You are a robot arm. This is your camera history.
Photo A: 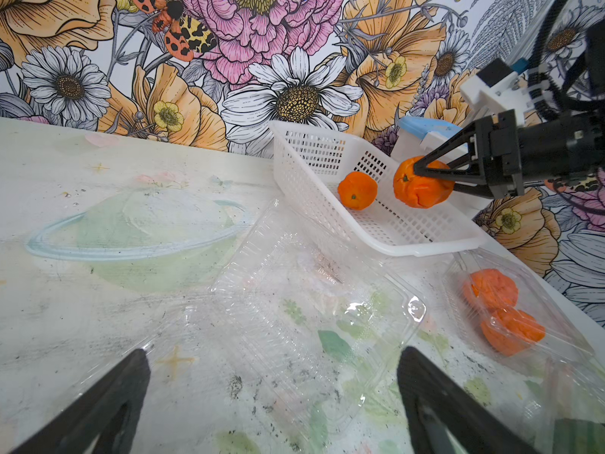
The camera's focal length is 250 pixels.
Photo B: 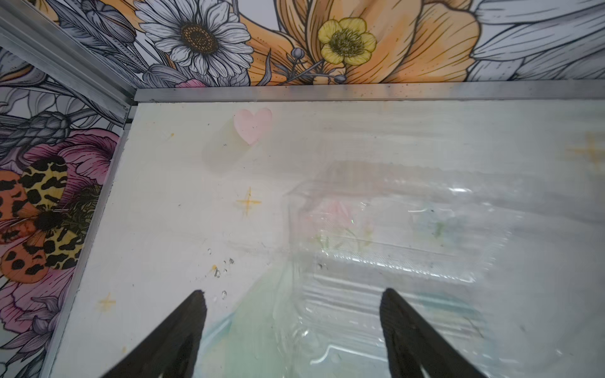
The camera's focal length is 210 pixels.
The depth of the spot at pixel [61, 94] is 272mm.
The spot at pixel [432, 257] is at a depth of 197mm.
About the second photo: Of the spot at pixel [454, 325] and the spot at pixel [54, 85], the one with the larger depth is the spot at pixel [54, 85].
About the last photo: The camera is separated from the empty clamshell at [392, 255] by 204mm.
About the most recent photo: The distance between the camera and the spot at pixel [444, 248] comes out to 197mm.
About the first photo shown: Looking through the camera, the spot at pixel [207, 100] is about 507mm away.
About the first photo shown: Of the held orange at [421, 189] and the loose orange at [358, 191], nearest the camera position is the held orange.
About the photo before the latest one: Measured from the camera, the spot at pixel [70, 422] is 59mm away.
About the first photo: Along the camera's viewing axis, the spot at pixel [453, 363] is 338mm out.
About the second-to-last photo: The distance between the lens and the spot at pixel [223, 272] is 302mm.
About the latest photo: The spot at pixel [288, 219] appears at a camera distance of 233mm.
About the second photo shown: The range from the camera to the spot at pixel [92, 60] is 288mm.
